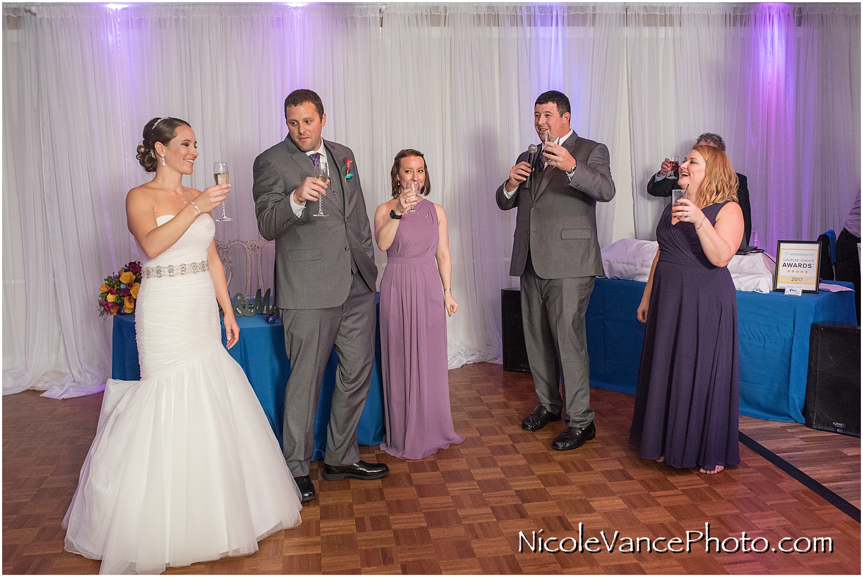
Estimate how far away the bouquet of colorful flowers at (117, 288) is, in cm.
380.3
